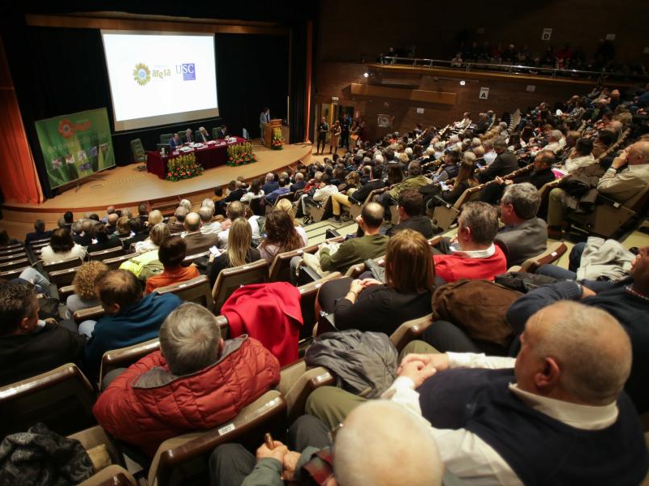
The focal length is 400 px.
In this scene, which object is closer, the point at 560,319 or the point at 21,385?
the point at 560,319

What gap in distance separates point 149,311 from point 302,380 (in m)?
1.17

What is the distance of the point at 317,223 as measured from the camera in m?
6.25

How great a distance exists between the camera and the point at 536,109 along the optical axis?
1070 cm

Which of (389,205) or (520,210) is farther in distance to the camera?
(389,205)

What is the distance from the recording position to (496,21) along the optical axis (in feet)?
46.7

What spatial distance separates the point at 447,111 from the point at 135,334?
13.4 m

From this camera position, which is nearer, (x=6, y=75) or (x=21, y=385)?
(x=21, y=385)

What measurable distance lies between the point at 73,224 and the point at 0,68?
4.41 m

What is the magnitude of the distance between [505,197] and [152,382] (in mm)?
2805

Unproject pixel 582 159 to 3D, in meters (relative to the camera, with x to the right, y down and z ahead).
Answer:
(3.24, -1.06, 5.10)

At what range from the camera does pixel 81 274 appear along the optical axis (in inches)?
111

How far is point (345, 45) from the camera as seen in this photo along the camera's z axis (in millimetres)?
14902

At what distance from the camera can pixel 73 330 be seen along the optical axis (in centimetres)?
250

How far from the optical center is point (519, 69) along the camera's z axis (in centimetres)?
1251

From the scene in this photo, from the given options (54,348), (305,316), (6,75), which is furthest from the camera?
(6,75)

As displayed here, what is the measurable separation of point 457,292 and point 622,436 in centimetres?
84

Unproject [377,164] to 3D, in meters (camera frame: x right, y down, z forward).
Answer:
(0.99, -1.46, 7.44)

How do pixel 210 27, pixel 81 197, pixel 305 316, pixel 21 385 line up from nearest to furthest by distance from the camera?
pixel 21 385 < pixel 305 316 < pixel 81 197 < pixel 210 27

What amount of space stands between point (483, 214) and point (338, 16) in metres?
14.7

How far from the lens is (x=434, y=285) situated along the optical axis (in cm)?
213

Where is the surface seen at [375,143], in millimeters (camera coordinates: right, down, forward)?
(1785, -3517, 14076)

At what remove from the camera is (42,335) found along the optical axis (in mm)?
1993
